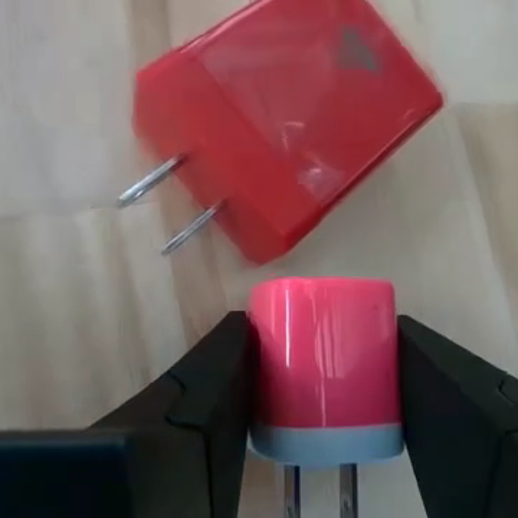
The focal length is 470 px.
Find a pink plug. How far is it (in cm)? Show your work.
Pixel: (325, 364)
Endpoints: (323, 277), (327, 466)
Size in the image = √((327 - 323)² + (466 - 277)²) = 189 px
True size ≈ 3.4 cm
Depth = focal length × true size / size in the image = 470 × 3.4 / 189 = 8.5 cm
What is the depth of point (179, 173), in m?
0.107
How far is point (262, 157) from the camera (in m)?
0.090
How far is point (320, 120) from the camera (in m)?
0.096
